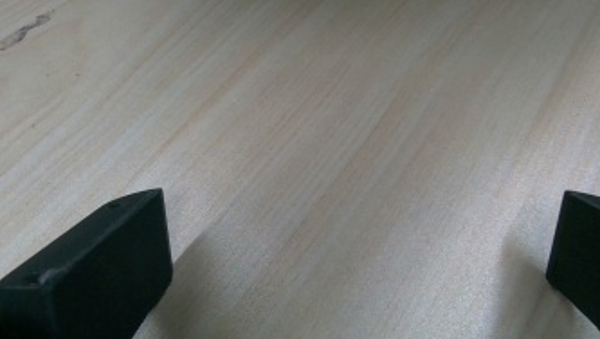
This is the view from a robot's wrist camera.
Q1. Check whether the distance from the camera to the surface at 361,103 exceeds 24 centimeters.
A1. No.

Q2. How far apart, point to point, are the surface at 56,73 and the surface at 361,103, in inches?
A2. Somewhere around 4.0 inches.

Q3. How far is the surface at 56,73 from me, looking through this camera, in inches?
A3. 5.3 inches.

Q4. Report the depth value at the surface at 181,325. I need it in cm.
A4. It's roughly 9.5 centimeters from the lens.

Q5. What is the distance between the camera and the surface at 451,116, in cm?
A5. About 11.9 centimeters.

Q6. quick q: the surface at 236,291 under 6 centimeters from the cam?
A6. No.

